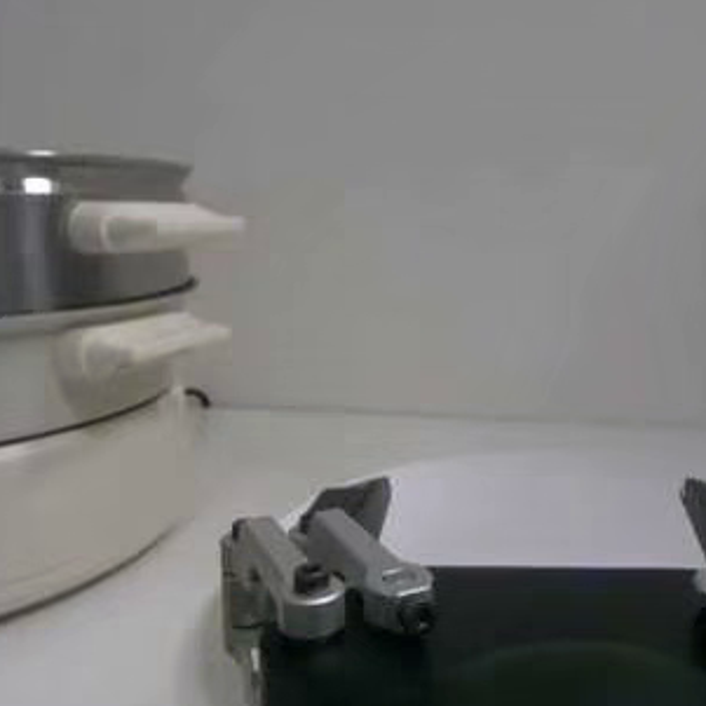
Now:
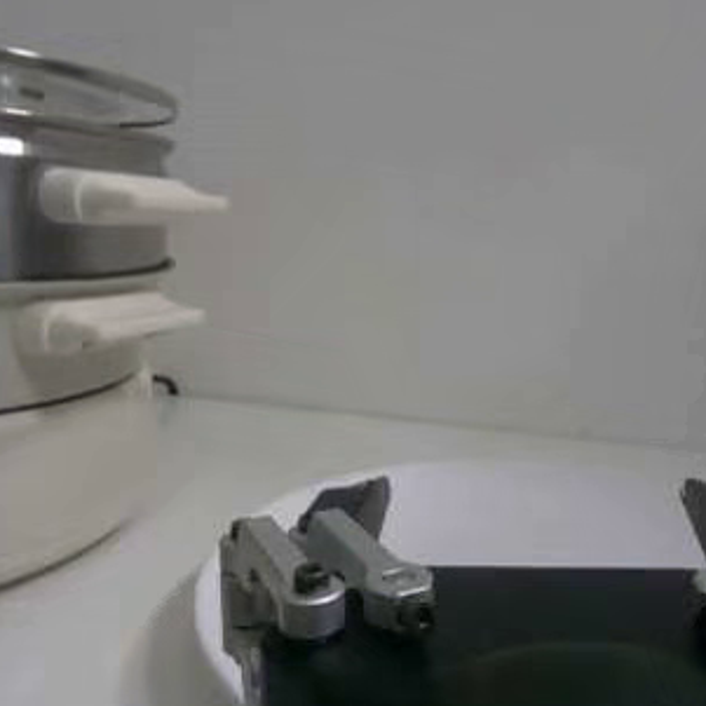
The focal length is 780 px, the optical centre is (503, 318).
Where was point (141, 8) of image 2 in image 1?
[149, 35]
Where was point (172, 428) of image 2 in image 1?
[207, 438]
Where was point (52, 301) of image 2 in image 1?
[87, 327]
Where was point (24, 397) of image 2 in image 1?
[68, 418]
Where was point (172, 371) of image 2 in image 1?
[203, 384]
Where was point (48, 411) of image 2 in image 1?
[90, 430]
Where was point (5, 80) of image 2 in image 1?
[29, 124]
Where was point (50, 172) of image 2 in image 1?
[77, 207]
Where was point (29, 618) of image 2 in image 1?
[86, 623]
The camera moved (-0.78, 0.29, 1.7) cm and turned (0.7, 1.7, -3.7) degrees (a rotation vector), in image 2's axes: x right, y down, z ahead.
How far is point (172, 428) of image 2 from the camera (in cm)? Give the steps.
In image 1: (207, 438)
Lens distortion: small
Without the rotation = (207, 438) rotated by (-0.7, -1.7, 3.7) degrees = (172, 429)
Parallax in y = 429 - 428 = 1 px, too small to triangulate
Estimated depth ~ 63.2 cm
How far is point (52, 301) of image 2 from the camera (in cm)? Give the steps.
In image 1: (87, 327)
Lens distortion: small
Without the rotation = (87, 327) rotated by (-0.7, -1.7, 3.7) degrees = (57, 309)
Parallax in y = 309 - 301 = 8 px, too small to triangulate
Estimated depth ~ 34.5 cm
